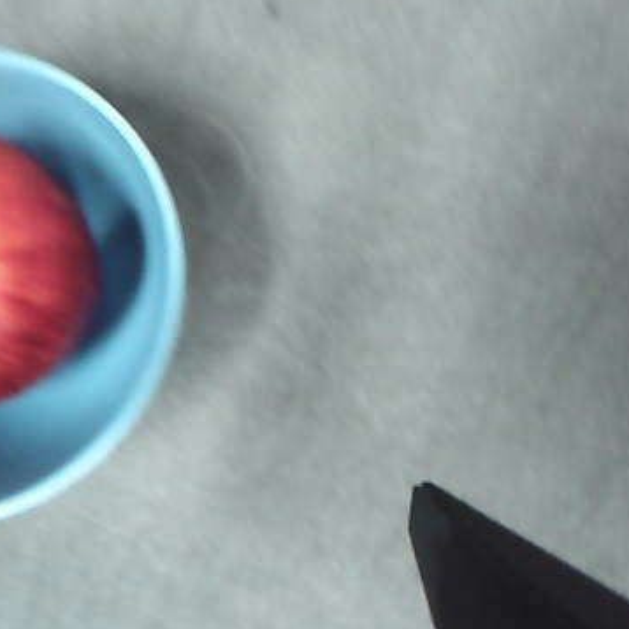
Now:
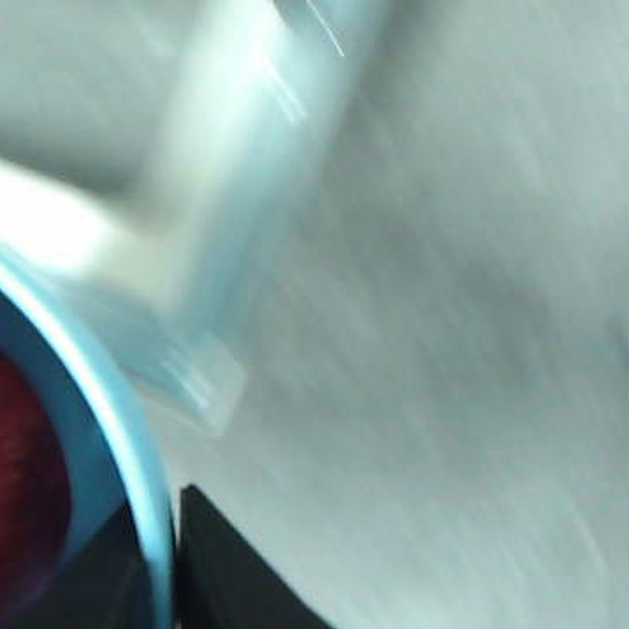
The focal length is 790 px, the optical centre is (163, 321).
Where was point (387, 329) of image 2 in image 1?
[99, 20]
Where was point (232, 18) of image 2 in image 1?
out of view
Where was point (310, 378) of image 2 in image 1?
hidden
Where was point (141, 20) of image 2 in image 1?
out of view
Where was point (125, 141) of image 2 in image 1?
out of view
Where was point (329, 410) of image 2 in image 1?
hidden
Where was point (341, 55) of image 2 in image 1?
out of view
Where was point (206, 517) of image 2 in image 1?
on the gripper
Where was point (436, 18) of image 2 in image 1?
out of view
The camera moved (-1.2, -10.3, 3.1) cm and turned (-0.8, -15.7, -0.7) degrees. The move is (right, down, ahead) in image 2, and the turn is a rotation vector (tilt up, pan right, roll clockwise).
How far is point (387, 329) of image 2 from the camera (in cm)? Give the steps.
Same point in image 1: (99, 20)
Lens distortion: small
Without the rotation = (99, 20) rotated by (0.8, 15.7, 0.7) degrees = (322, 3)
Parallax in y = 3 − 329 = -326 px
Pixels from centre = 3 − 321 = -318 px
Depth = (focal length × move down − pixels from centre × move ahead) ÷ parallax = (790 × (-10.3) − (-318) × 3.1) ÷ (-326) = (-8137 − (-985.8)) ÷ (-326) = -7151.2 ÷ (-326) = 21.9 cm
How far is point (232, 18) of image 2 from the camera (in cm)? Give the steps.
Same point in image 1: out of view, so can't triangulate
Depth by eye ≈ 24.7 cm
